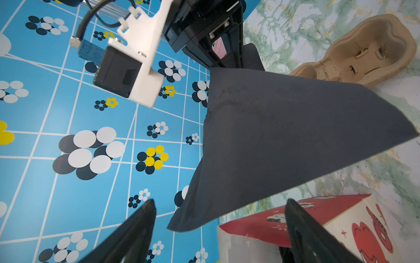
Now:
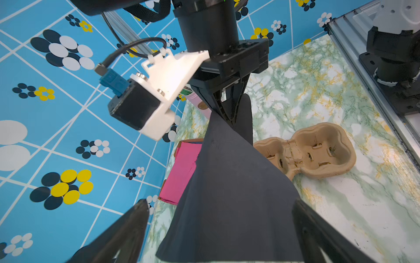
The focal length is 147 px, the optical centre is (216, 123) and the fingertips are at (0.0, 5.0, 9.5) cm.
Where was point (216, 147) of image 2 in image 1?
[229, 93]
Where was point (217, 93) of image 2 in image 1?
[205, 41]
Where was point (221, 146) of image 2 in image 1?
[234, 90]
